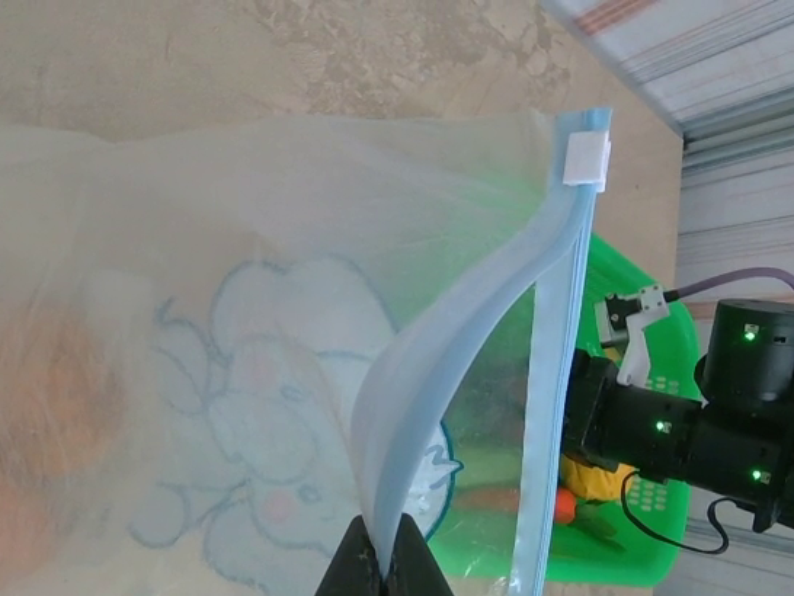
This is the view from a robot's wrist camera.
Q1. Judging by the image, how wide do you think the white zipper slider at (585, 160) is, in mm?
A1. Something like 11 mm.

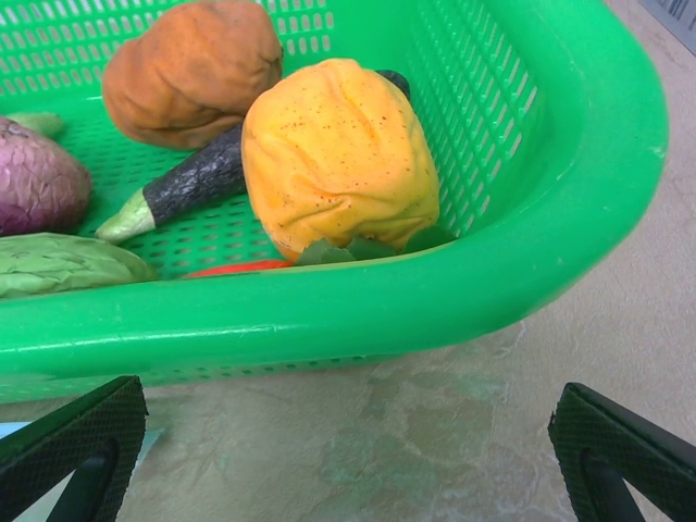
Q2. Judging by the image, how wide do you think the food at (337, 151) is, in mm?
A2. Something like 65 mm.

